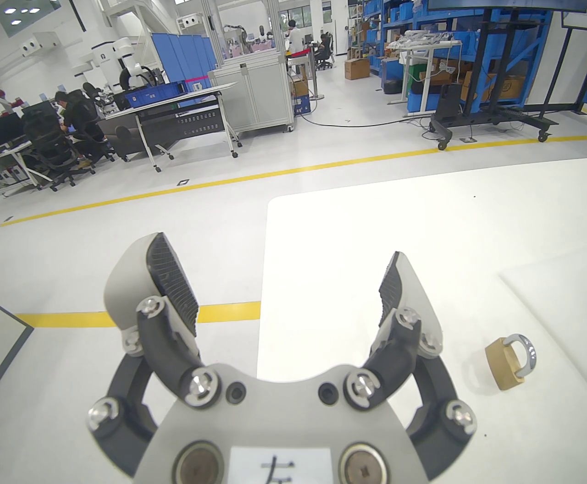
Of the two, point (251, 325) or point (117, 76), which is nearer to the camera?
point (251, 325)

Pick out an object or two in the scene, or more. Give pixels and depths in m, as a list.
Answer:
- padlock (506, 364): 0.200 m

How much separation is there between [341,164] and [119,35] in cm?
613.6

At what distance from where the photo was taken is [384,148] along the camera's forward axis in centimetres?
207.2

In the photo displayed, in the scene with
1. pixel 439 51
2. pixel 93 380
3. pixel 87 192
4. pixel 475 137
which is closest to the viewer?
pixel 93 380

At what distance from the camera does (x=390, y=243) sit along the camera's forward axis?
0.364 m

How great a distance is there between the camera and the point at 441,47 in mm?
1957

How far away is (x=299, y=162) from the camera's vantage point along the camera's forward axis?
7.204ft

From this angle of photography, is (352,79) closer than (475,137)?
No

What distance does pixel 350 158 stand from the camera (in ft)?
6.713

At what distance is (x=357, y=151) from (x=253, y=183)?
105.7 centimetres

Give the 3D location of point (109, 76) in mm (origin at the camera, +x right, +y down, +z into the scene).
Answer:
(-2427, -2285, 2800)

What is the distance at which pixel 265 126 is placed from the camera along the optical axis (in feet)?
9.606

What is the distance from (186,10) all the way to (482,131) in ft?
15.616

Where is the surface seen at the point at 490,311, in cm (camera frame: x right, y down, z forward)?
(26.0, 8.8, 26.1)

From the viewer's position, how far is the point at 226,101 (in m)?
2.738

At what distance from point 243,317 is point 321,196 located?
2.713 ft

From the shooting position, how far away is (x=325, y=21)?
5.523m
